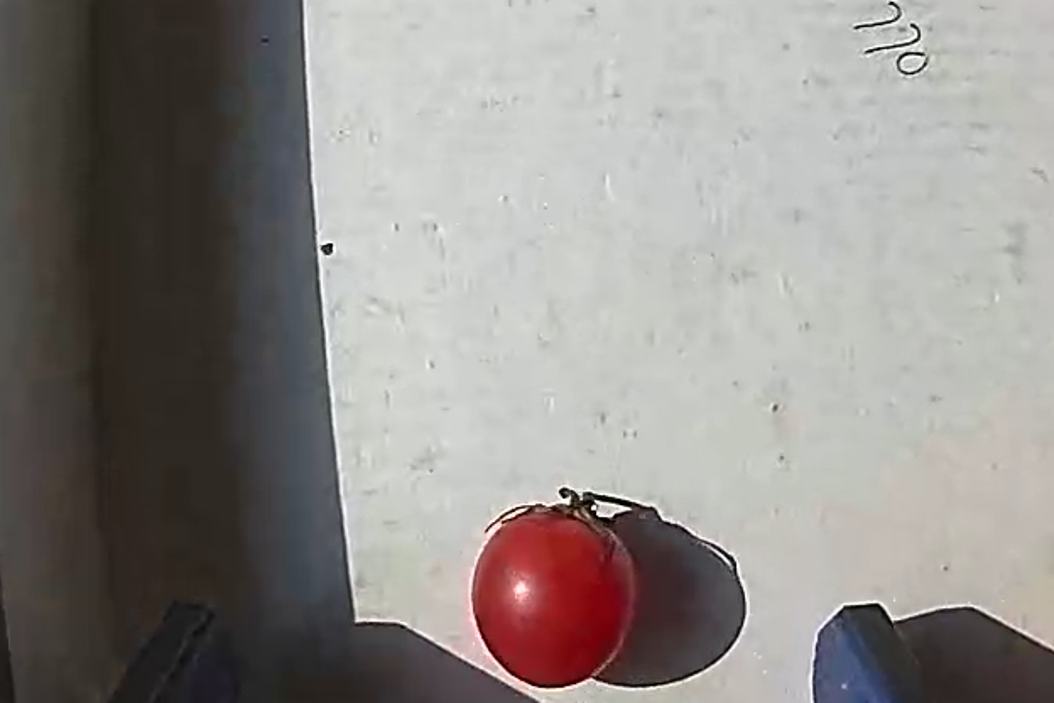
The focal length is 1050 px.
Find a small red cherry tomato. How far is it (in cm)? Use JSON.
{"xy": [558, 580], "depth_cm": 11.6}
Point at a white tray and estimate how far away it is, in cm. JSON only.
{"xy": [416, 161], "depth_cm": 13.8}
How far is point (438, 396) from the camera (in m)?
0.134
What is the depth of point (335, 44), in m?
0.141
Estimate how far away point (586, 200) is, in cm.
13.8
